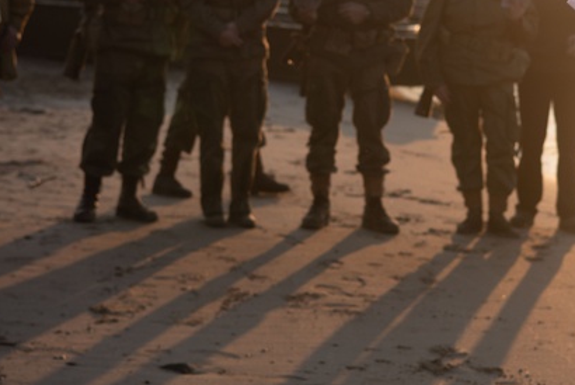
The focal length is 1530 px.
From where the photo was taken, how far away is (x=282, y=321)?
7.97 metres

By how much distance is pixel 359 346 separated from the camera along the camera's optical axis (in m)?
7.48

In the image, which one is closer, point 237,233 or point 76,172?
point 237,233

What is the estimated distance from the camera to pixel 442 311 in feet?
27.4

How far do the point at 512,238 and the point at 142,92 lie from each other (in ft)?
9.11

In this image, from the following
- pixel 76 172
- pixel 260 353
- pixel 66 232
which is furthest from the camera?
pixel 76 172

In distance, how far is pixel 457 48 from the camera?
10749 mm

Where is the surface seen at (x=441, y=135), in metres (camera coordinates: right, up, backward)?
(1.72, 0.64, -17.19)

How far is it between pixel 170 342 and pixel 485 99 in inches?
162

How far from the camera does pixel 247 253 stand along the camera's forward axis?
9.77 m

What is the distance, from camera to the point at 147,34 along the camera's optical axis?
10.5m

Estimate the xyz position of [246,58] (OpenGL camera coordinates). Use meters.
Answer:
(-0.28, 0.92, -10.55)

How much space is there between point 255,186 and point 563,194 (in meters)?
2.56

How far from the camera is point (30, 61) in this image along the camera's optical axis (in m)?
21.1

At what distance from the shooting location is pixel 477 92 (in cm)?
1081

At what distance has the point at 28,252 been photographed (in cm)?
949

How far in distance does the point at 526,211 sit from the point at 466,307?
2.96 m

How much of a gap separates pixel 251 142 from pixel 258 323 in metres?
2.93

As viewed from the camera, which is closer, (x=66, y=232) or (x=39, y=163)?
(x=66, y=232)

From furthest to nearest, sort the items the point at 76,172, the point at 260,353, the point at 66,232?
1. the point at 76,172
2. the point at 66,232
3. the point at 260,353

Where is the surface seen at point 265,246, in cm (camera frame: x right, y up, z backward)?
(-14, -35, -1002)

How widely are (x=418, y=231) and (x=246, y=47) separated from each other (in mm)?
1810
